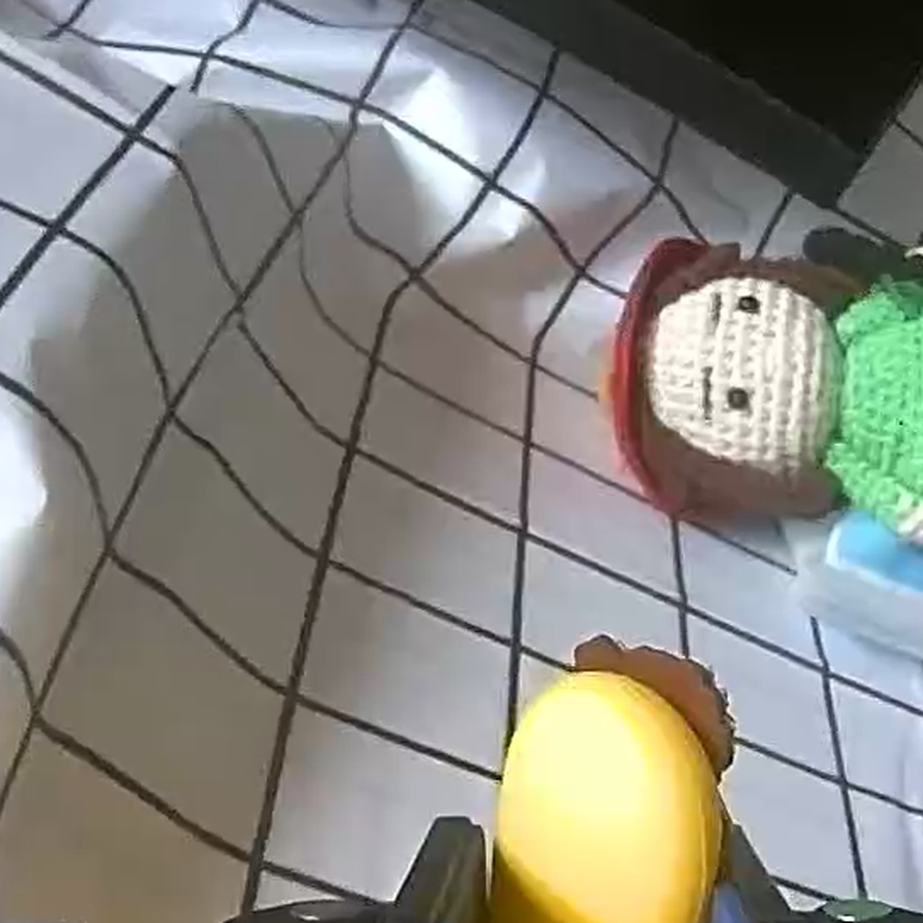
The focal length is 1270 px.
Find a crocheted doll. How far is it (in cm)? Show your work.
Pixel: (864, 373)
Edge pixels: (836, 507), (867, 239)
Apparent size = √((867 − 836)² + (507 − 239)²) = 270 px
True size ≈ 7.3 cm
Distance from the camera = focal length × true size / apparent size = 1270 × 7.3 / 270 = 34.3 cm
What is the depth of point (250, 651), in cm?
23.4
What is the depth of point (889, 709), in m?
0.35
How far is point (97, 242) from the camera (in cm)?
21.7
